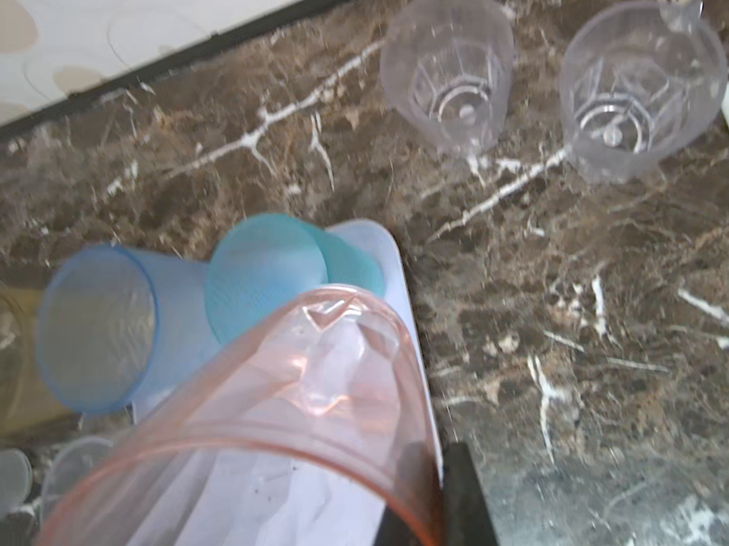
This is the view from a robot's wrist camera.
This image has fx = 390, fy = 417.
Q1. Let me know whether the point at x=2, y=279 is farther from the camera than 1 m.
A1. Nope

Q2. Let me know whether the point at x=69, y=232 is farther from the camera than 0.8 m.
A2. Nope

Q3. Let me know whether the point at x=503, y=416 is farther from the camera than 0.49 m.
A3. Nope

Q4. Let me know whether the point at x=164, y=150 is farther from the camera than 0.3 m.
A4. Yep

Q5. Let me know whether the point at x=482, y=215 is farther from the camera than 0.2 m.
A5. Yep

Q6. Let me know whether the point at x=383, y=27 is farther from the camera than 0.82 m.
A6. Nope

